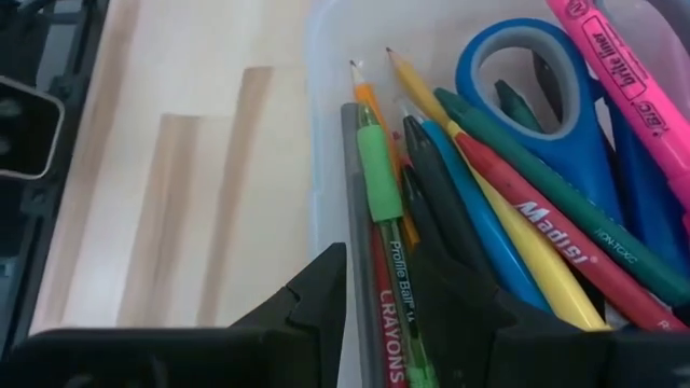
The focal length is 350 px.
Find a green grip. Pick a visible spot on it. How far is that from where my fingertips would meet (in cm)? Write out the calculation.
Where the fingertips would meet: pixel (380, 257), depth: about 10.9 cm
Green grip: pixel (380, 162), depth: about 12.2 cm
Forward = object depth - fingertip depth = 12.2 - 10.9 = 1.3 cm
Right of the fingertips: about 0.1 cm
Down from the fingertips: about -3.1 cm
Total distance = sqrt(forward^2 + right^2 + down^2) = sqrt(1.3^2 + 0.1^2 + (-3.1)^2) = 3.4 cm
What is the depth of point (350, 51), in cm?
15.6
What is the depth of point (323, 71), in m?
0.158
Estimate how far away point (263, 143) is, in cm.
16.0
